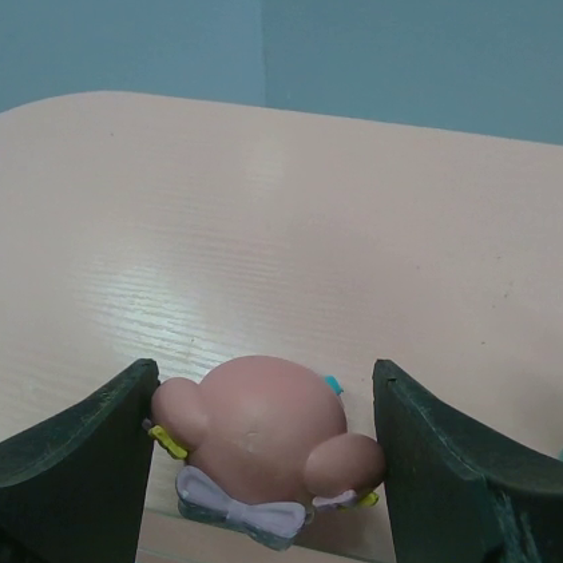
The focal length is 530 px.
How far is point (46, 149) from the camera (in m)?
0.239
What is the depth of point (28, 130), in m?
0.246
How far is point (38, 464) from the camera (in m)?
0.079
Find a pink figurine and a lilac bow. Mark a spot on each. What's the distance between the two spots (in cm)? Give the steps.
Pink figurine: at (260, 436), depth ≈ 11.9 cm
Lilac bow: at (280, 519), depth ≈ 11.7 cm
Difference in the image plane ≈ 1.9 cm
Depth difference = 11.9 - 11.7 = 0.2 cm
Distance = √(difference in the image plane² + depth difference²) = √(1.9² + 0.2²) = 1.9 cm
